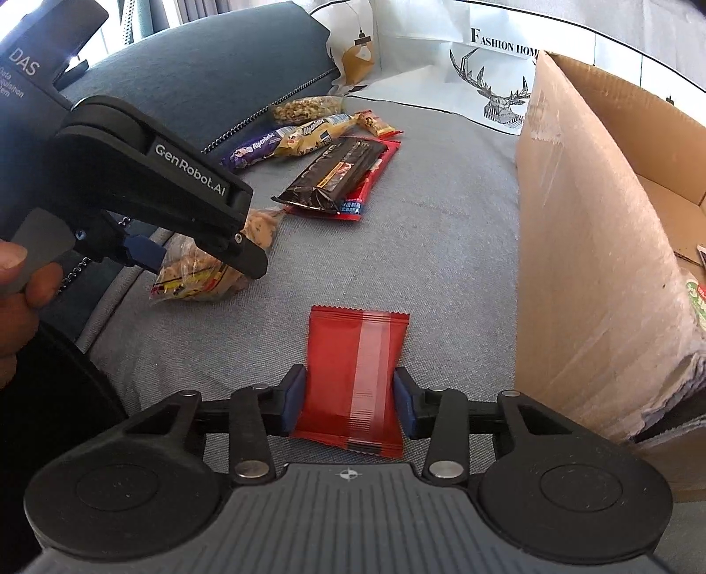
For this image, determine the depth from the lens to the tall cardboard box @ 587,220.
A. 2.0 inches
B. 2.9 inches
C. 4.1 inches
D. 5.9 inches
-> C
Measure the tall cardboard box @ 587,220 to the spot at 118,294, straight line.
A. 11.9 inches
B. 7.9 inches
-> A
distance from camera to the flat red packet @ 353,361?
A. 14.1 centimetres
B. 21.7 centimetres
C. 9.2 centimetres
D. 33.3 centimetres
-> A
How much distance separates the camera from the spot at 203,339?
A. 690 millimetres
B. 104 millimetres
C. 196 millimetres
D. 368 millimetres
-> C
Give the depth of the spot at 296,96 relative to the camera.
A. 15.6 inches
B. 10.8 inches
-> A
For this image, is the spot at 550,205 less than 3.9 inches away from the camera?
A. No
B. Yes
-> A
